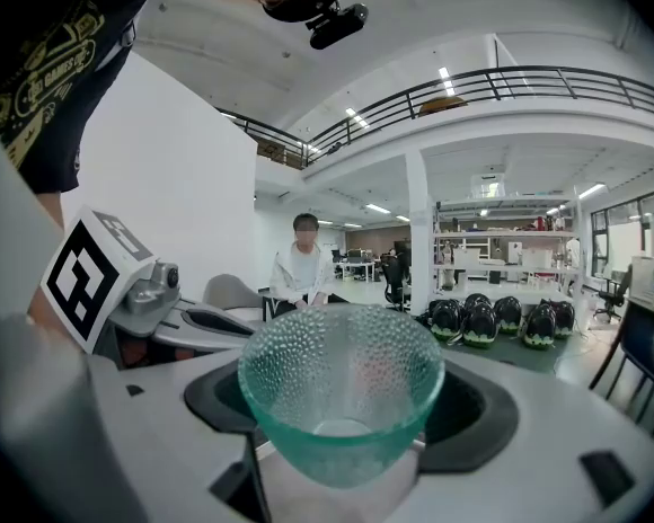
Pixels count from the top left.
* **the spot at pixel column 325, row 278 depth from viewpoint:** 136 cm
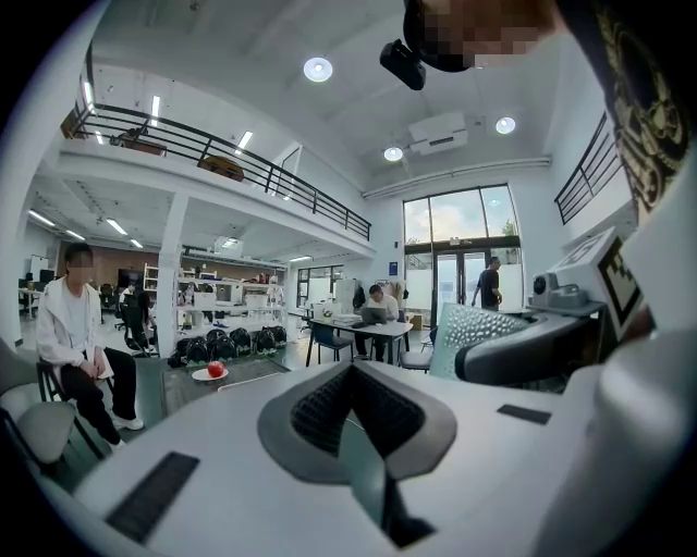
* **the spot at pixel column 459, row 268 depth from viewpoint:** 434 cm
